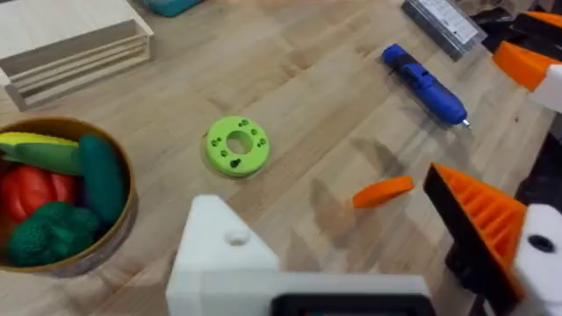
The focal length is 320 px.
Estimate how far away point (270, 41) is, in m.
0.573
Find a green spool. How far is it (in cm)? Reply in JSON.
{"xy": [237, 165], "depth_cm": 42.4}
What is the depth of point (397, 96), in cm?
62.3
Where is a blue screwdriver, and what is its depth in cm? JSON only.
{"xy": [434, 95], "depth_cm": 60.8}
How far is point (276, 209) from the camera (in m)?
0.438
